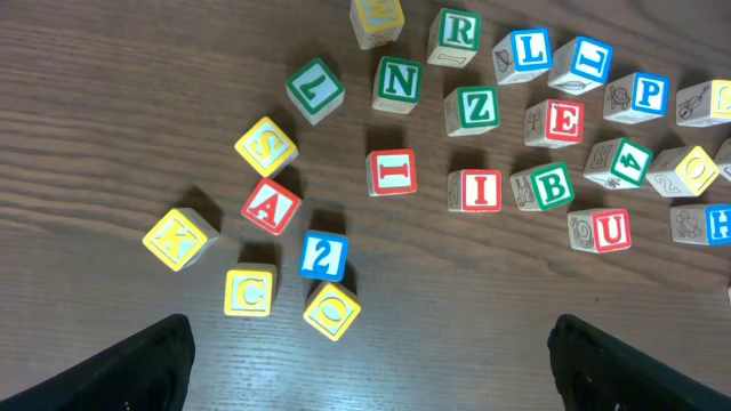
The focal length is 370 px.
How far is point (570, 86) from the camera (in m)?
0.294
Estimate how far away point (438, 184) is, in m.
0.293
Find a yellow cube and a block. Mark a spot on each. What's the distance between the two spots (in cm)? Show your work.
Yellow cube: pixel (265, 146), depth ≈ 24.7 cm
Block: pixel (181, 235), depth ≈ 23.9 cm
Gap across the image ≈ 7.9 cm
Depth gap = 24.7 - 23.9 = 0.8 cm
Total distance = √(gap across the image² + depth gap²) = √(7.9² + 0.8²) = 7.9 cm
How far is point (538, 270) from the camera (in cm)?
30.3
